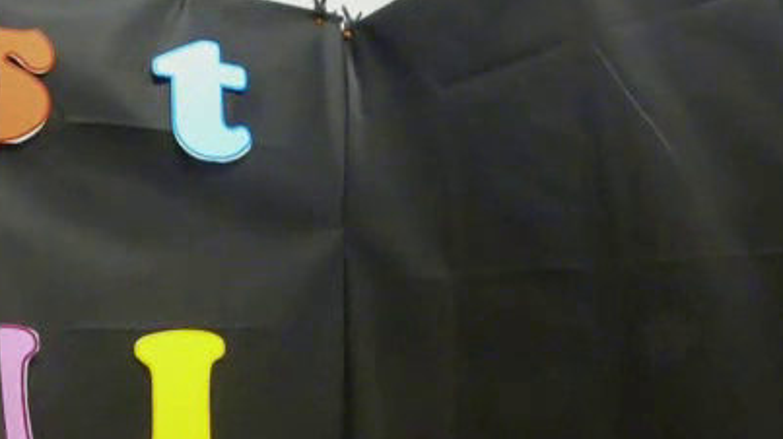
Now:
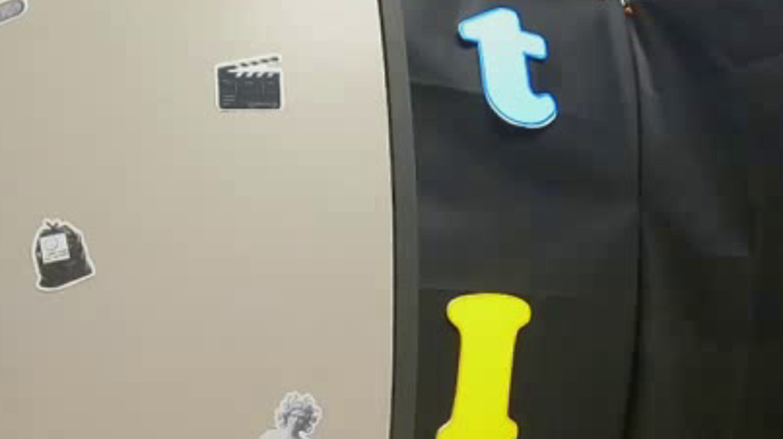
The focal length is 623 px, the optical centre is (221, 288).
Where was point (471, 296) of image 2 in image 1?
[159, 333]
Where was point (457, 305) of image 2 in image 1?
[145, 343]
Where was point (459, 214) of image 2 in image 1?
[142, 252]
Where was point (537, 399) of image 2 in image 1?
[242, 430]
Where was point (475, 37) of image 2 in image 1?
[168, 72]
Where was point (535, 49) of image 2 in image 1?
[234, 81]
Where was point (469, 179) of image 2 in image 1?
[155, 216]
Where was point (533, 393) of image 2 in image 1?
[237, 424]
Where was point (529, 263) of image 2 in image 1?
[220, 296]
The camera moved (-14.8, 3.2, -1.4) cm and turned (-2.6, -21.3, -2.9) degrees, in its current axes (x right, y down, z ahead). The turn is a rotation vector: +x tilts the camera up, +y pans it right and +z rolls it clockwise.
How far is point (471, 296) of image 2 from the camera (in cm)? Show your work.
Match in image 1: (159, 333)
Lens distortion: too large to triangulate
Depth: about 95.7 cm
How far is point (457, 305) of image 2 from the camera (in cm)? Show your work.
Match in image 1: (145, 343)
Lens distortion: too large to triangulate
Depth: about 95.9 cm
